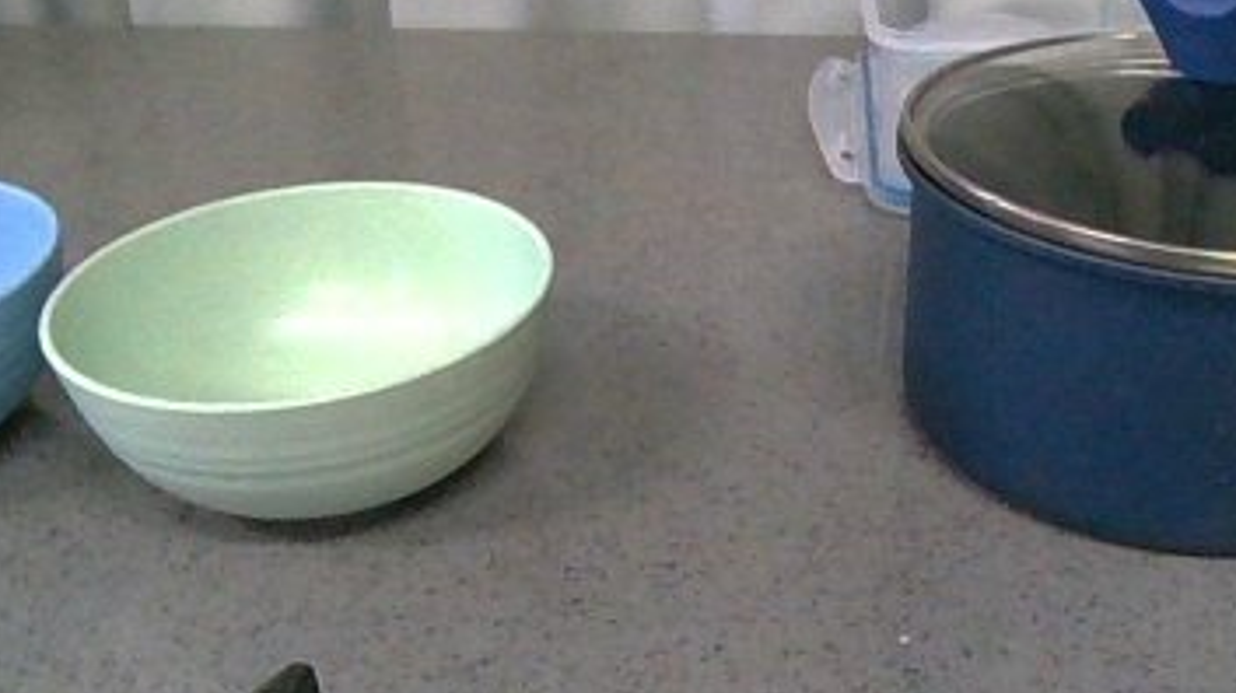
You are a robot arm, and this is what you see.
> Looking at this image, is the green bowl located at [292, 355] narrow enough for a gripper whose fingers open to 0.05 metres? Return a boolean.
False
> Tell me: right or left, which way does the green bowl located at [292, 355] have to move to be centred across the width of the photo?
right
